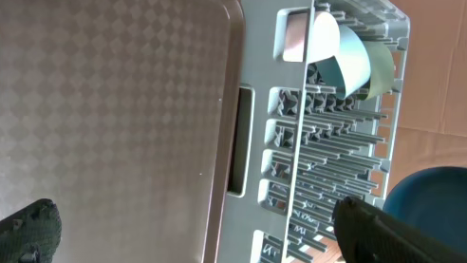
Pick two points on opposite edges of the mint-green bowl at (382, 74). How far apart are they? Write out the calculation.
Actual size: about 9.9 cm
Edges: (376, 96), (380, 42)
Apparent size = sqrt((380 - 376)^2 + (96 - 42)^2) = 54 px
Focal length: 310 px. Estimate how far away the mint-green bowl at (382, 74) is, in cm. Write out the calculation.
Distance from the camera = focal length * actual size / apparent size = 310 * 9.9 / 54 = 56.8 cm
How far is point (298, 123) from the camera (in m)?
0.37
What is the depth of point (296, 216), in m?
0.48
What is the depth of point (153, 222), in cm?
35.6
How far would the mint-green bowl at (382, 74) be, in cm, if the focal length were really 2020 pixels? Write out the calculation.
Distance from the camera = focal length * actual size / apparent size = 2020 * 9.9 / 54 = 370.3 cm
